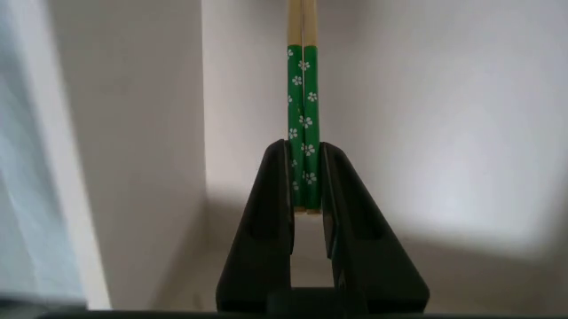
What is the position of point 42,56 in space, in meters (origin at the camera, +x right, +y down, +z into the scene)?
(-0.103, -0.045, 0.124)

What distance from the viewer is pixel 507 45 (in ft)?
0.65

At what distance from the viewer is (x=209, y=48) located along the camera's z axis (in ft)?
0.78

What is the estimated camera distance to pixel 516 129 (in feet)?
0.71

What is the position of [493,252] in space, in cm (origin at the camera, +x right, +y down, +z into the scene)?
(19.8, 8.5, 26.5)

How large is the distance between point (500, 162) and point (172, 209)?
10.62 inches

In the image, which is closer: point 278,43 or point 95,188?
point 95,188

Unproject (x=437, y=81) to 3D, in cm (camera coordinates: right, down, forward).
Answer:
(11.9, -6.0, 21.8)

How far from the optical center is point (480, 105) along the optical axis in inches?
8.54

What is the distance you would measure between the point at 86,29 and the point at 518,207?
1.073 feet

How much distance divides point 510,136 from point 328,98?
14.3 centimetres

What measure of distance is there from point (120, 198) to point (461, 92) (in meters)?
0.25

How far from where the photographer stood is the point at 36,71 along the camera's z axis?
12.7 cm

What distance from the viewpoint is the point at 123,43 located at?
159 mm

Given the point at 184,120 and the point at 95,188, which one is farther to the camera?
the point at 184,120

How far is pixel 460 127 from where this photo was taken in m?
0.23

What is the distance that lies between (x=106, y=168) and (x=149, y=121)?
44mm

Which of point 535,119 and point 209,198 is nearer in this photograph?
point 535,119

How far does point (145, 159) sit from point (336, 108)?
0.15m

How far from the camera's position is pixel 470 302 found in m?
0.29

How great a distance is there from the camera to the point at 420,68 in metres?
0.22
